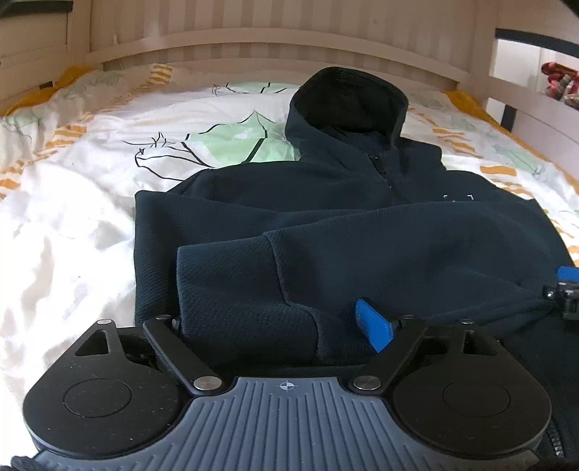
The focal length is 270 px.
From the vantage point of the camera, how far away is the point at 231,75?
84.6cm

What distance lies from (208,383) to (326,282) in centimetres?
9.7

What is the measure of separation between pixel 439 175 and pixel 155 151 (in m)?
0.35

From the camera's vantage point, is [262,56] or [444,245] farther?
[262,56]

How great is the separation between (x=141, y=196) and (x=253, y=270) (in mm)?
122

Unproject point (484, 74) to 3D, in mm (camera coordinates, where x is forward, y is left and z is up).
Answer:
(817, -936, 793)

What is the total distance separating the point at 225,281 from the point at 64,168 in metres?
0.31

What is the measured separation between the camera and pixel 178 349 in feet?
0.24

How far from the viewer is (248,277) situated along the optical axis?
13.1 centimetres

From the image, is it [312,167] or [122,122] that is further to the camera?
[122,122]

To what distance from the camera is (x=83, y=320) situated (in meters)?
0.12

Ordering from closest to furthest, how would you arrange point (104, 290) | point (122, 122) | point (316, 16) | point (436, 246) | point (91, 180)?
1. point (104, 290)
2. point (436, 246)
3. point (91, 180)
4. point (122, 122)
5. point (316, 16)

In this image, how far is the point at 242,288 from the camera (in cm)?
12.5

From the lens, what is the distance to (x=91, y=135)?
0.40 metres

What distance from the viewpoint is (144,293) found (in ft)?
0.41

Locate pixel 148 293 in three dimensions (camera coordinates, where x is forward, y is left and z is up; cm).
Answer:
(12.7, 7.2, -2.6)

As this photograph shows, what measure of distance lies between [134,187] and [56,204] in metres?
0.10

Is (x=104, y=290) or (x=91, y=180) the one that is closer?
(x=104, y=290)

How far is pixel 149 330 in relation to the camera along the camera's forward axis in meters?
0.08

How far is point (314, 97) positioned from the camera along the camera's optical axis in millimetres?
366

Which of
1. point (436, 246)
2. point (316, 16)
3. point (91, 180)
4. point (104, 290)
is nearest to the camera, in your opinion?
point (104, 290)

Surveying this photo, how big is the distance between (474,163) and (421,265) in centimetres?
35.3

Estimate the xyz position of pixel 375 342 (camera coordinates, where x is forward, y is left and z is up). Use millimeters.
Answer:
(104, -37, -42)
